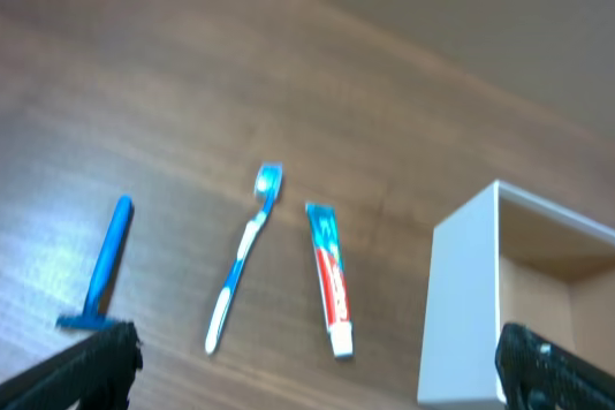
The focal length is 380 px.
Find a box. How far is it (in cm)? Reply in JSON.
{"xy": [534, 268], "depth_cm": 43.2}
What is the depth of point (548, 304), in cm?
41.7
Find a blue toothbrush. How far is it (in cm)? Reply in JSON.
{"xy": [268, 179], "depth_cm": 37.4}
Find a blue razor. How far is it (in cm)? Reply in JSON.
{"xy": [92, 321], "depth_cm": 27.3}
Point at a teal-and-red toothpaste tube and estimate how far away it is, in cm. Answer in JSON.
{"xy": [323, 220], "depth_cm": 36.9}
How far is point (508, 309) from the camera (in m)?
0.397
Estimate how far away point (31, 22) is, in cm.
39.6
